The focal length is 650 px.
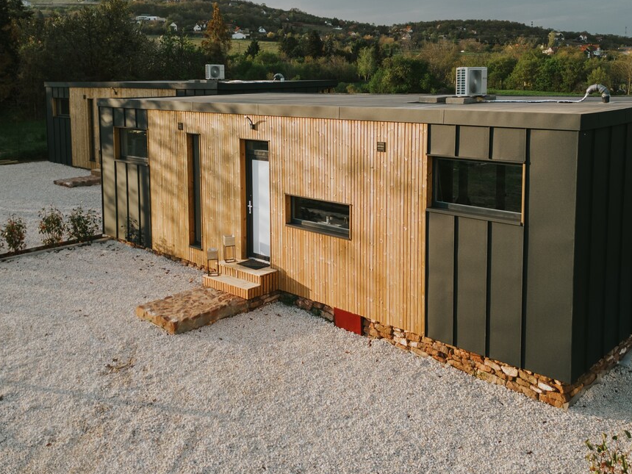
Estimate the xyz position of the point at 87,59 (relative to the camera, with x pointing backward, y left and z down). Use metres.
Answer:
(-34.49, 12.30, -9.51)

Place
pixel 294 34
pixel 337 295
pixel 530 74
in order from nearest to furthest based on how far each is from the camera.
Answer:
pixel 337 295 < pixel 530 74 < pixel 294 34

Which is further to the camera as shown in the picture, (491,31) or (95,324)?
(491,31)

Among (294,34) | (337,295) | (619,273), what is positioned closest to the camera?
(619,273)

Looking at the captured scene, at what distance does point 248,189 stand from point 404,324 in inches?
126

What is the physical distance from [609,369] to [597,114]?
294 centimetres

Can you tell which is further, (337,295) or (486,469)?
(337,295)

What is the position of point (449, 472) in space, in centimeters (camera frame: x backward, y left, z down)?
(-526, -108, 190)

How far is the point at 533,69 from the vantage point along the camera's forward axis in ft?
129

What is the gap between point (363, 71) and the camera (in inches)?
1613

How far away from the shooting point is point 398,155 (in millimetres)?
7184

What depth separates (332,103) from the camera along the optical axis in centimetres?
945

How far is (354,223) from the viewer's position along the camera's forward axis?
307 inches

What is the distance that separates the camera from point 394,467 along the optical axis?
5.32 metres

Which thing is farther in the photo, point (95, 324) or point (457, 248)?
point (95, 324)

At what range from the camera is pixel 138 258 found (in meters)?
11.1

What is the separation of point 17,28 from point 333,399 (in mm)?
42354

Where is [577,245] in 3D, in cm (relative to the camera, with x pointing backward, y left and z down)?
(-586, -235, 8)

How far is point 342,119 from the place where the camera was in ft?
25.3

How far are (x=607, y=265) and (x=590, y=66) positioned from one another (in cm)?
3770

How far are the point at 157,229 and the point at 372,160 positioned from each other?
16.5 feet

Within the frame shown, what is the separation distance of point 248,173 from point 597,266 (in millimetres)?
4914

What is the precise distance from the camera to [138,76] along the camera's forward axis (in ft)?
118
